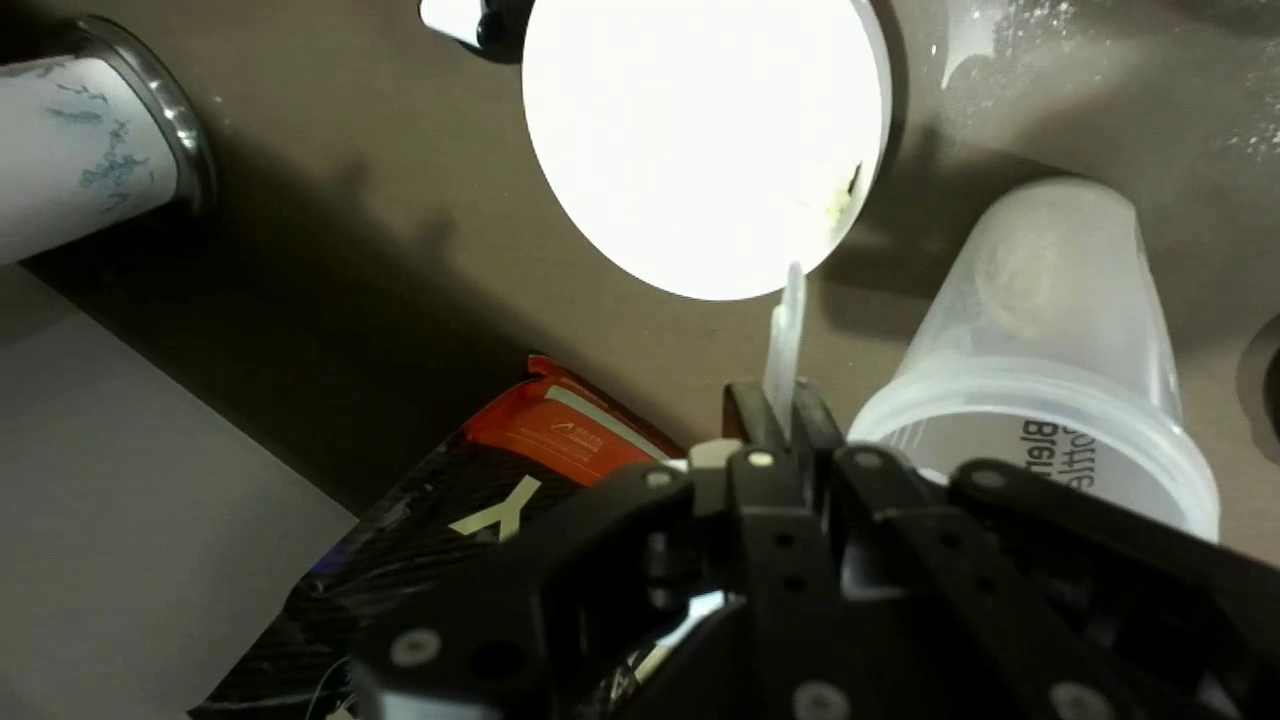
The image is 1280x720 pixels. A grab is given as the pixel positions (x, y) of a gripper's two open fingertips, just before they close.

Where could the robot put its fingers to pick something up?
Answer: [[1126, 513], [1208, 288]]

